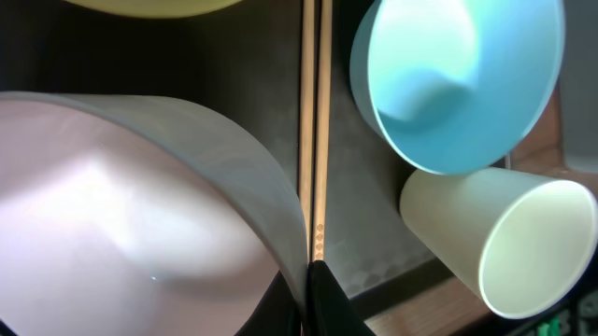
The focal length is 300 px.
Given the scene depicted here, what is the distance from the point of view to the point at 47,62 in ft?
0.46

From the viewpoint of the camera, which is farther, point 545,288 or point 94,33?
point 545,288

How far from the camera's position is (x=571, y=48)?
8.55 inches

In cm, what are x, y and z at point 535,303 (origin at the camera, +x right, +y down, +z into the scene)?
(12.4, 7.2, 15.9)

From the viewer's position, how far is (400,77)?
7.57 inches

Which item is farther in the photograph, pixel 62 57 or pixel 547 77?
pixel 547 77

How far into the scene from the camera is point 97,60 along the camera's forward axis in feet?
0.48

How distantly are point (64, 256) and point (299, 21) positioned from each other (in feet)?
0.51

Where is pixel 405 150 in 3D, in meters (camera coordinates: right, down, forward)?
(0.058, -0.010, 0.170)

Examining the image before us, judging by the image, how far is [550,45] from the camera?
0.16m

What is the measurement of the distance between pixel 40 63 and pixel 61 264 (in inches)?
3.73

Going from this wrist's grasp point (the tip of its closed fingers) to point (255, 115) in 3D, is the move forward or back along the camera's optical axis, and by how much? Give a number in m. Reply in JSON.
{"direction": "forward", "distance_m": 0.080}

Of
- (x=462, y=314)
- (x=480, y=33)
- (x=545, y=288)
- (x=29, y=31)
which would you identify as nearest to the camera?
(x=29, y=31)

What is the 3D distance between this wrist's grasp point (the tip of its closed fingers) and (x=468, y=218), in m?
0.10

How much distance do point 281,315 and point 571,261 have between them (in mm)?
185

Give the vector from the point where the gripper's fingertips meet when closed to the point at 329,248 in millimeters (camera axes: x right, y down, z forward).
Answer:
(20, 23, 118)

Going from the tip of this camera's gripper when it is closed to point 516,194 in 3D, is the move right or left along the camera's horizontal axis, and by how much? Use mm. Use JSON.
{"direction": "right", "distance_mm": 97}

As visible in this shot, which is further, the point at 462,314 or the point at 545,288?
the point at 462,314

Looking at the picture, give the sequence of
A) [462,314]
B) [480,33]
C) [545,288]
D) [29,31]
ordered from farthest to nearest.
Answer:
[462,314], [480,33], [545,288], [29,31]

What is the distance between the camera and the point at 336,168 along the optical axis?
0.20 m

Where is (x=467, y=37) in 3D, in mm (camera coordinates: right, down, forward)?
(105, -83, 191)

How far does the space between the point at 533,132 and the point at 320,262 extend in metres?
0.24

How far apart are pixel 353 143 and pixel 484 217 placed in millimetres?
87

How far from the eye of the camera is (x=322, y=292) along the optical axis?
0.07 metres

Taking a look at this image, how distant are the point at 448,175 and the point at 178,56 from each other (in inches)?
6.45

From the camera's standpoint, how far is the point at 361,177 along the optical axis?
206 mm

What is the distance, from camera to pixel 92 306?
12.0 centimetres
